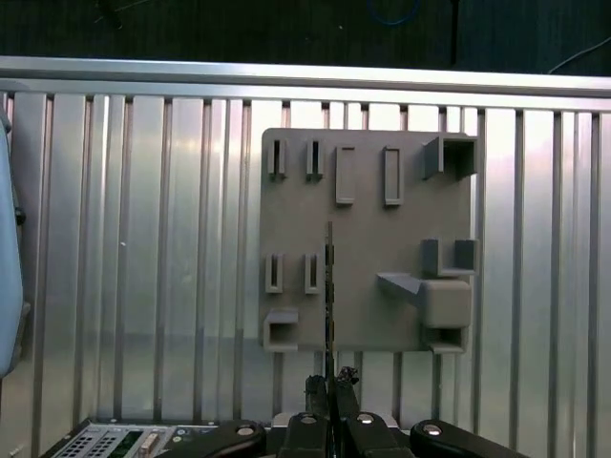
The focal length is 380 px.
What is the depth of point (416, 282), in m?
0.299
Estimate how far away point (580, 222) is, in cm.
38.1
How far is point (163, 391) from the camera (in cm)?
37.2
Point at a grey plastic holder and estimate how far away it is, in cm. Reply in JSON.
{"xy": [357, 180], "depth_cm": 37.2}
